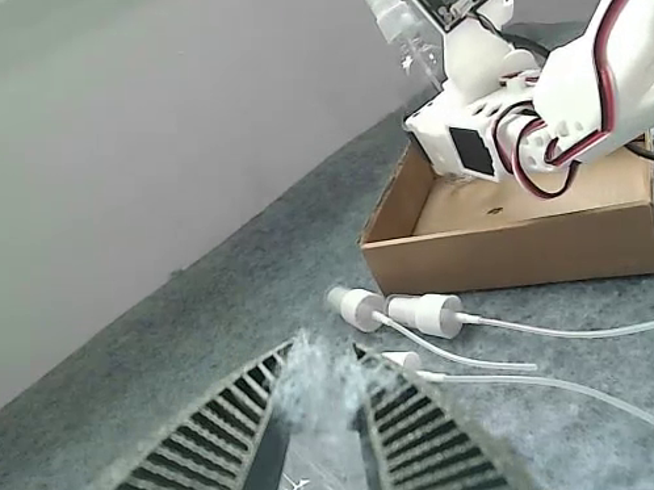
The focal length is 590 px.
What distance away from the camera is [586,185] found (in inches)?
15.13

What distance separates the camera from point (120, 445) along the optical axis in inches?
14.12

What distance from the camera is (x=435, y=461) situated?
0.312ft

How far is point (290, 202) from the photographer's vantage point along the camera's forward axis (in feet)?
1.82

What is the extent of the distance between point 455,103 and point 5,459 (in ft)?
1.20

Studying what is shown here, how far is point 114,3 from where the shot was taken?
45.9 cm

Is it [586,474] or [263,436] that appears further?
[586,474]

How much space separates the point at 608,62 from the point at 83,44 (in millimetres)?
375

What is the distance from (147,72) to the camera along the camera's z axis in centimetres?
48.6

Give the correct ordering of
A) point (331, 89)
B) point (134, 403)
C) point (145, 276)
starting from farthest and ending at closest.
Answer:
point (331, 89), point (145, 276), point (134, 403)

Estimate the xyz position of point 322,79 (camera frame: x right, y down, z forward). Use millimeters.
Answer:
(-5, -164, 592)

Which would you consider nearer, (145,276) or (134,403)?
(134,403)

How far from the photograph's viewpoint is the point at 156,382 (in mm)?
398

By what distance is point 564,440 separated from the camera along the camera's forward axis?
24.3 cm

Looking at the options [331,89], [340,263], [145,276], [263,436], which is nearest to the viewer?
[263,436]

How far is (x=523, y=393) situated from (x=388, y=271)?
0.368ft

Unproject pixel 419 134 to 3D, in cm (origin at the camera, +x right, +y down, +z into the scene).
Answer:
(5.2, -6.2, 33.7)

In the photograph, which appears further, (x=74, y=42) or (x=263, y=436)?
(x=74, y=42)

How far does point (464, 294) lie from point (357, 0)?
0.38 meters

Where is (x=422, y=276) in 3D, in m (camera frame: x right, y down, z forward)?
(0.056, 0.019, 0.348)

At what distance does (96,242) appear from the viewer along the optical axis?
483mm

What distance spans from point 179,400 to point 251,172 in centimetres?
25.3

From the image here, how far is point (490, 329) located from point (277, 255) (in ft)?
0.69
